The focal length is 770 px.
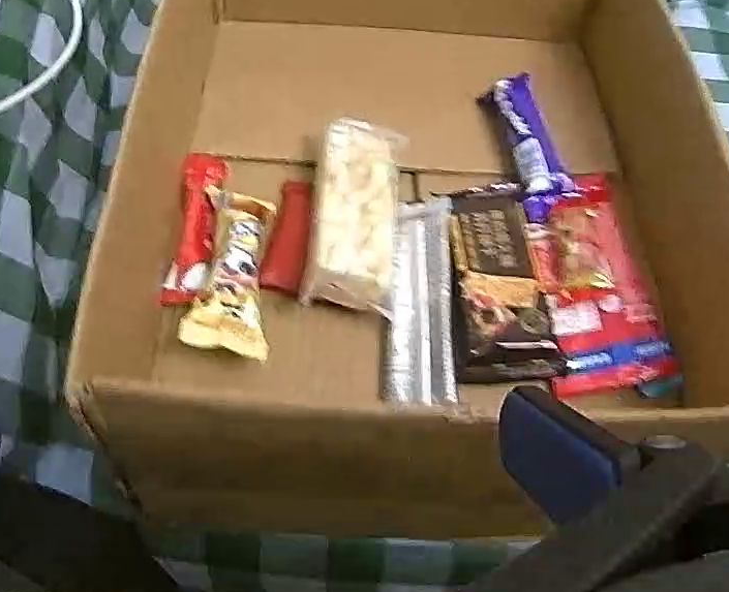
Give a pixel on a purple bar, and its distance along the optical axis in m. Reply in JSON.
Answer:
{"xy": [523, 133], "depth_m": 0.424}

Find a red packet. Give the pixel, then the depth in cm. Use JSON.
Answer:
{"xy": [598, 289], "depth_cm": 37.3}

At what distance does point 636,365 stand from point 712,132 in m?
0.116

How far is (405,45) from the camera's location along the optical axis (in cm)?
49.5

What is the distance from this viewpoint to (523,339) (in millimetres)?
358

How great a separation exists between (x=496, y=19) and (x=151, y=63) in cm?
26.0

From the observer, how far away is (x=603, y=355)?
36.1 centimetres

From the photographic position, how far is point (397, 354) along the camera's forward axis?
0.360 meters

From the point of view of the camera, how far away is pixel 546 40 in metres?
0.505

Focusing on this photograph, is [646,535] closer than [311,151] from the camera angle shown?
Yes

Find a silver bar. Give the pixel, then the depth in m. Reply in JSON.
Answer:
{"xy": [422, 309], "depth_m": 0.370}

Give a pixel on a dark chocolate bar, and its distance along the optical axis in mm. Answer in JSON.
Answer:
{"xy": [497, 289], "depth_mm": 373}

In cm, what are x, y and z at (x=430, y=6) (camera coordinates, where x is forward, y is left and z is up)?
(48.7, -4.8, 19.1)

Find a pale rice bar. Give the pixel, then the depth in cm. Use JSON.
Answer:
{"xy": [354, 211], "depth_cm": 37.5}

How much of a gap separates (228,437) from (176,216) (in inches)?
6.56

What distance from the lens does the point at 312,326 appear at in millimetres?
374

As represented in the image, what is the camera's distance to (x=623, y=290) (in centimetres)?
37.9

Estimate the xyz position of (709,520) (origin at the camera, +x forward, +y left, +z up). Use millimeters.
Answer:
(90, -45, -30)

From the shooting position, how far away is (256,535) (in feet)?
1.160

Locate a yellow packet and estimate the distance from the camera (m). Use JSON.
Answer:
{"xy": [230, 283], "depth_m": 0.345}

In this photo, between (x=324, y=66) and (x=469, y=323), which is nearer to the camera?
(x=469, y=323)

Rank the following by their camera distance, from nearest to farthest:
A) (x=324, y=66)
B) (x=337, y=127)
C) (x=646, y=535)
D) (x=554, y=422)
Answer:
1. (x=646, y=535)
2. (x=554, y=422)
3. (x=337, y=127)
4. (x=324, y=66)

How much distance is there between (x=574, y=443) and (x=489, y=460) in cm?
16.7
